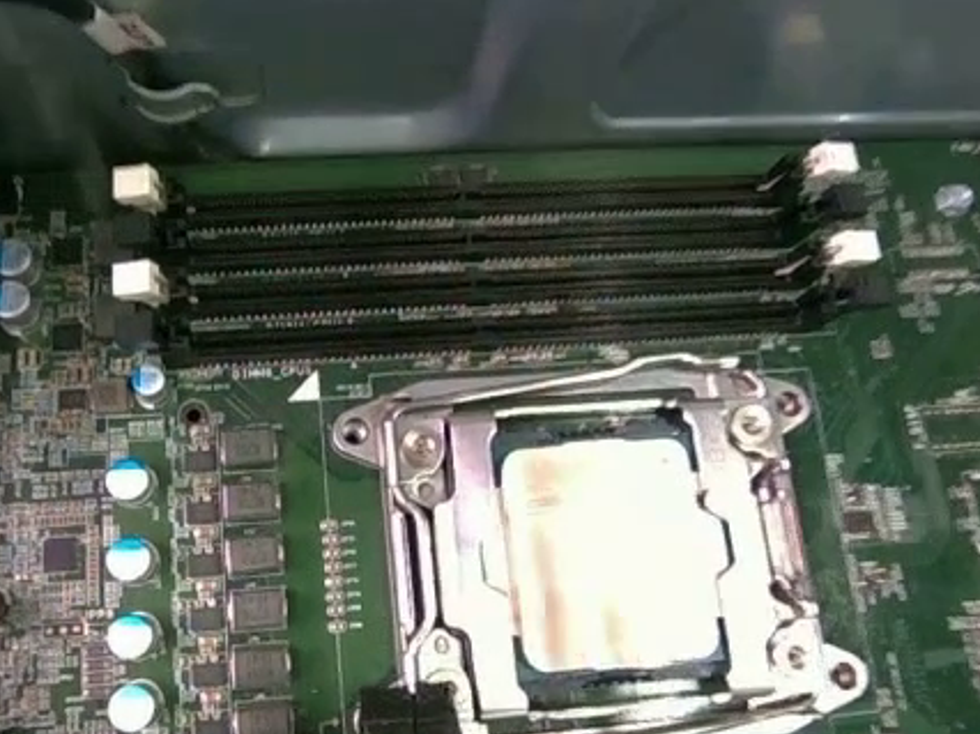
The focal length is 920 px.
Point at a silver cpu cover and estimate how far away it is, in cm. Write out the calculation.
Location: (599, 555)
Edge pixels: (394, 584), (798, 532)
Apparent size = √((798 - 394)² + (584 - 532)²) = 407 px
True size ≈ 8.3 cm
Distance = focal length · true size / apparent size = 920 · 8.3 / 407 = 18.8 cm
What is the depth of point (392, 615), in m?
0.178
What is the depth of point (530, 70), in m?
0.182
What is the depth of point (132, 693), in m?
0.162
